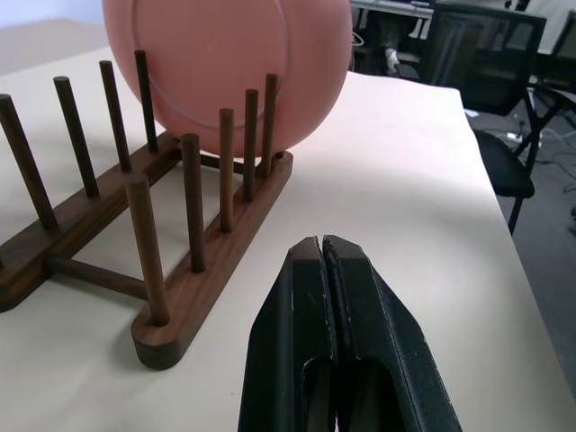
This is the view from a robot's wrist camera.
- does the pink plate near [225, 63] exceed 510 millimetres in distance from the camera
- Nope
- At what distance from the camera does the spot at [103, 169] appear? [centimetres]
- About 30.0 centimetres
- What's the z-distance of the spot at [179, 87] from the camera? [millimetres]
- About 272 millimetres
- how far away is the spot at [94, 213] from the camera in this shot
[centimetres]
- About 23.3 centimetres
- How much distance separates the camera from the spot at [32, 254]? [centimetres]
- About 19.7 centimetres
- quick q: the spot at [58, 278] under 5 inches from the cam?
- Nope
